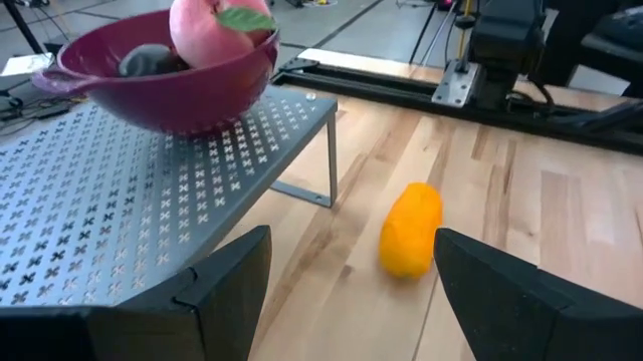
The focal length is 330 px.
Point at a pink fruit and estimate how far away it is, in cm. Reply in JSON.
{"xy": [208, 44], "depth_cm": 22.0}
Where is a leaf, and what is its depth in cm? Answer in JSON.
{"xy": [237, 18], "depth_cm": 21.8}
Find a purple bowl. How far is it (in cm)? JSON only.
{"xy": [179, 103], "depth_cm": 20.0}
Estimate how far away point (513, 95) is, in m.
0.514
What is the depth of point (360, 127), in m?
0.508
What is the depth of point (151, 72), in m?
0.220
